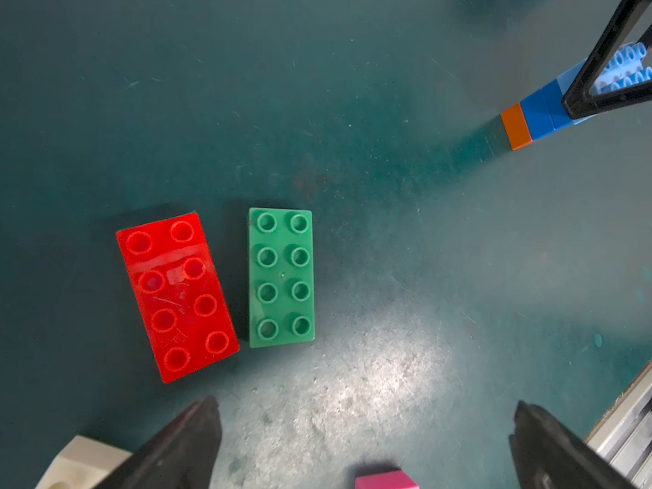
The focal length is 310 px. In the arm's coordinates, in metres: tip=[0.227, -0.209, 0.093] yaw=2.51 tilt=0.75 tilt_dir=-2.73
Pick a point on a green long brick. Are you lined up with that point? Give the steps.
Green long brick: pixel (282, 276)
Going straight down, the gripper lands at: (303, 371)
Offset right in the image ≈ -0.017 m
Offset up in the image ≈ 0.047 m
Image right, in the arm's axes = (cos(yaw), sin(yaw)) = (cos(2.51), sin(2.51)) = (-0.807, 0.590)
Image up, in the arm's axes = (-sin(yaw), cos(yaw)) = (-0.590, -0.807)
Move = offset right × image right + offset up × image up = -0.017 × (-0.807, 0.590) + 0.047 × (-0.590, -0.807) = (-0.014, -0.048) m
Goal = tip + move = (0.227, -0.209) + (-0.014, -0.048) = (0.213, -0.257) m
Distance to move = √((-0.014)² + (-0.048)²) = 0.050 m
Lined up (within 0.02 m)? 0.050 ≥ 0.02, so no
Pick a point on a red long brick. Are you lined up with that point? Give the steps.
Red long brick: pixel (178, 296)
Going straight down, the gripper lands at: (303, 371)
Offset right in the image ≈ -0.060 m
Offset up in the image ≈ 0.038 m
Image right, in the arm's axes = (cos(yaw), sin(yaw)) = (cos(2.51), sin(2.51)) = (-0.807, 0.590)
Image up, in the arm's axes = (-sin(yaw), cos(yaw)) = (-0.590, -0.807)
Move = offset right × image right + offset up × image up = -0.060 × (-0.807, 0.590) + 0.038 × (-0.590, -0.807) = (0.026, -0.066) m
Goal = tip + move = (0.227, -0.209) + (0.026, -0.066) = (0.253, -0.275) m
Distance to move = √(0.026² + (-0.066)²) = 0.071 m
Lined up (within 0.02 m)? 0.071 ≥ 0.02, so no
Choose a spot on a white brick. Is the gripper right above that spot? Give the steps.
White brick: pixel (68, 477)
Going straight down, the gripper lands at: (303, 371)
Offset right in the image ≈ -0.090 m
Offset up in the image ≈ -0.025 m
Image right, in the arm's axes = (cos(yaw), sin(yaw)) = (cos(2.51), sin(2.51)) = (-0.807, 0.590)
Image up, in the arm's axes = (-sin(yaw), cos(yaw)) = (-0.590, -0.807)
Move = offset right × image right + offset up × image up = -0.090 × (-0.807, 0.590) + (-0.025) × (-0.590, -0.807) = (0.087, -0.033) m
Goal = tip + move = (0.227, -0.209) + (0.087, -0.033) = (0.314, -0.242) m
Distance to move = √(0.087² + (-0.033)²) = 0.093 m
Lined up (within 0.02 m)? 0.093 ≥ 0.02, so no
